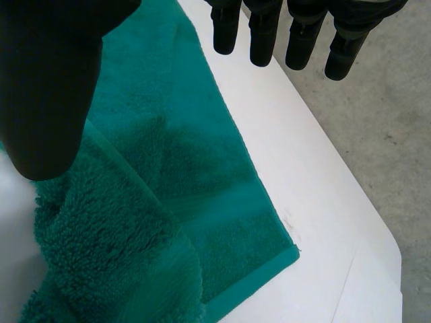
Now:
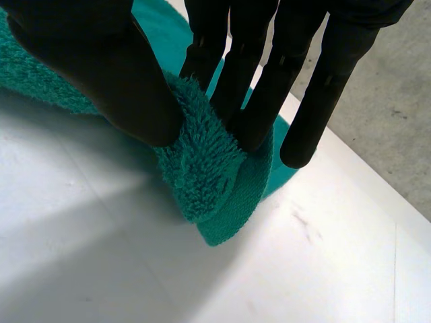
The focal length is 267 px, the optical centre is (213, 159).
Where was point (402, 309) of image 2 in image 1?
[345, 298]
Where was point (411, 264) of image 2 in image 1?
[363, 267]
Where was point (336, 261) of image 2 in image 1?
[307, 258]
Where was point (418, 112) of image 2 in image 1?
[407, 141]
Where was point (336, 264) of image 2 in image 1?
[306, 260]
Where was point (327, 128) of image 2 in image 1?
[326, 136]
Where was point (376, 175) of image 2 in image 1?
[358, 187]
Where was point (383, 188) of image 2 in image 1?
[360, 199]
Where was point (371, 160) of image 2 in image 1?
[357, 173]
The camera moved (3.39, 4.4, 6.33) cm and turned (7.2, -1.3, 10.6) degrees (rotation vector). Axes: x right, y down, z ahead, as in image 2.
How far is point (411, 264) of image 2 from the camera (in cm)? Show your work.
In image 1: (363, 267)
Lens distortion: small
With the camera's turn undone = (363, 267) rotated by (-7.2, 1.3, -10.6) degrees = (402, 277)
Disparity in y = 277 - 264 = 13 px
Pixels from centre = 277 - 159 = 118 px
Depth = (focal length * move down - pixels from centre * move ahead) / disparity = (267 * 4.4 - 118 * 6.33) / 13 = (1174.8 - 746.94) / 13 = 427.86 / 13 = 32.9 cm
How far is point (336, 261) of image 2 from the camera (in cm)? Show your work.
In image 1: (307, 258)
Lens distortion: small
With the camera's turn undone = (307, 258) rotated by (-7.2, 1.3, -10.6) degrees = (340, 278)
Disparity in y = 278 - 261 = 17 px
Pixels from centre = 278 - 159 = 119 px
Depth = (focal length * move down - pixels from centre * move ahead) / disparity = (267 * 4.4 - 119 * 6.33) / 17 = (1174.8 - 753.27) / 17 = 421.53 / 17 = 24.8 cm
